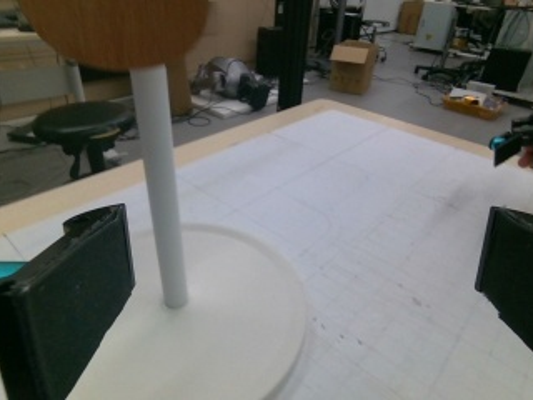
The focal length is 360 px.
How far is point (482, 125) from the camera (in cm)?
258.9
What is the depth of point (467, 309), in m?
0.314
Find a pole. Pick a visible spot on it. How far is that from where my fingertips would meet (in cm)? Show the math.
Where the fingertips would meet: at (299, 223), depth ≈ 11.4 cm
Pole: at (162, 182), depth ≈ 22.4 cm
Ahead = object depth - fingertip depth = 22.4 - 11.4 = 11.0 cm
Right of the fingertips ≈ -7.5 cm
Down from the fingertips ≈ -1.8 cm
Distance = √(ahead² + right² + down²) = √(11.0² + (-7.5)² + (-1.8)²) = 13.4 cm
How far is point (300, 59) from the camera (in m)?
1.526
